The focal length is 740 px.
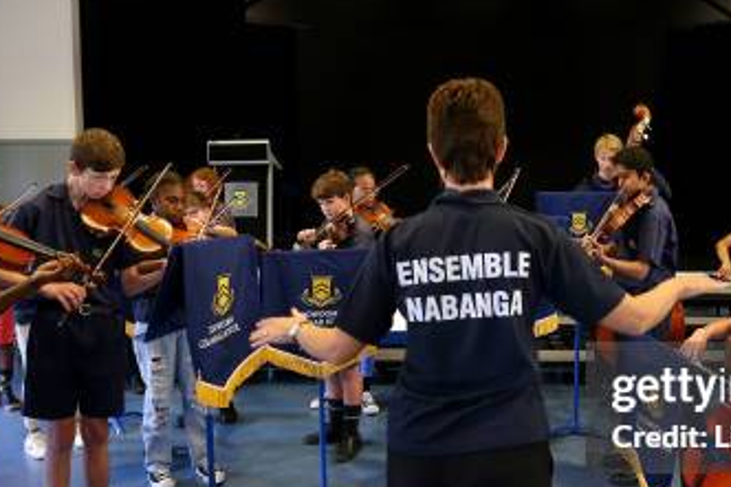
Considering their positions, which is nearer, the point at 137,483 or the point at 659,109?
the point at 137,483

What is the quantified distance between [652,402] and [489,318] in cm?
137

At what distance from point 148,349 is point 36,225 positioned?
1256mm

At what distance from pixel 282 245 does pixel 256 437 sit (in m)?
2.67

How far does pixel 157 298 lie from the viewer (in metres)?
2.60

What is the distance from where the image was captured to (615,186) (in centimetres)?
473

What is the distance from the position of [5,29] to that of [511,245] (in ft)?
22.9

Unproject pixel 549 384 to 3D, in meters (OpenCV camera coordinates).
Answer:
(1.48, 1.13, 5.80)

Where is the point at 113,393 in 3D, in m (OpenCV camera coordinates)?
(-0.97, 0.59, 3.06)

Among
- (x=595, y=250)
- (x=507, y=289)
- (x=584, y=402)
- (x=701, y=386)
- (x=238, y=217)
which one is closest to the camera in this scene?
(x=507, y=289)

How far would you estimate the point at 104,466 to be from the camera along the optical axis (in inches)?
128

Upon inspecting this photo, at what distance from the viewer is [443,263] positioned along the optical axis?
1.46 m

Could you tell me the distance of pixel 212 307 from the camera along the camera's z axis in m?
2.61

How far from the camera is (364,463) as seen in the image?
431cm

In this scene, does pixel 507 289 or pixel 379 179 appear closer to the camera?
pixel 507 289

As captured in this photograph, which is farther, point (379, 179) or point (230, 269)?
point (379, 179)

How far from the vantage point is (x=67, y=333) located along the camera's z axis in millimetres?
2975

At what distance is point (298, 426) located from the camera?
503 centimetres

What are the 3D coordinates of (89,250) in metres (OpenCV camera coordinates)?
(-1.03, 0.03, 2.98)

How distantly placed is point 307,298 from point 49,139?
16.0 ft

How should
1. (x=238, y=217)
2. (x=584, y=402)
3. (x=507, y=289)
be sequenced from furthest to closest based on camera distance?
(x=238, y=217) → (x=584, y=402) → (x=507, y=289)

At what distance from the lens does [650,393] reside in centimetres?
249

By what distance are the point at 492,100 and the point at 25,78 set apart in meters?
6.68
